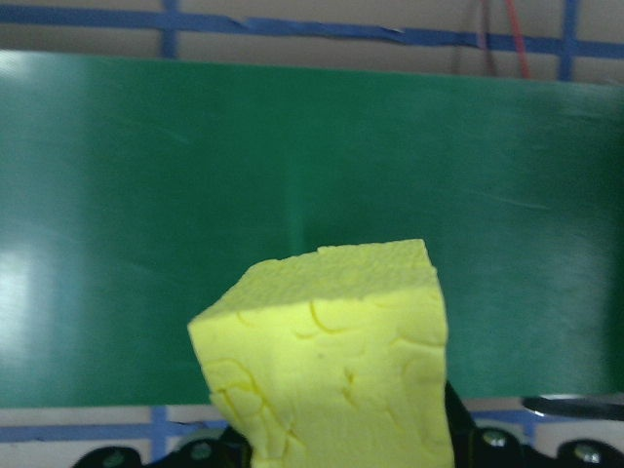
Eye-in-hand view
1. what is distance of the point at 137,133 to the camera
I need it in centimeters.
That's 19.7cm.
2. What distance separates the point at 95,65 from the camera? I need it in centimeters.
19.1cm.
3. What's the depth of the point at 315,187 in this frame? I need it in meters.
0.207m, roughly.
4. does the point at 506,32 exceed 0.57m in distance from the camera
no
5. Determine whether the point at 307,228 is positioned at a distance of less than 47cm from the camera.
yes
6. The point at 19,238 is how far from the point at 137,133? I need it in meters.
0.069m or so.
